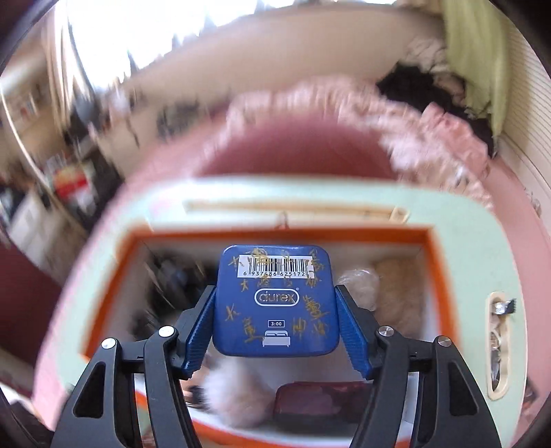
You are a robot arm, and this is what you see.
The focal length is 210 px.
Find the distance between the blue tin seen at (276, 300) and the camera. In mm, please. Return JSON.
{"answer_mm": 101}
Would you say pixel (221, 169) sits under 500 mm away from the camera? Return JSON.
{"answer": true}
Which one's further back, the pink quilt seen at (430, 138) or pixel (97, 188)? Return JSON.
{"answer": "pixel (97, 188)"}
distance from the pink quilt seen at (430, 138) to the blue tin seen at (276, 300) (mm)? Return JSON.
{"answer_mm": 507}
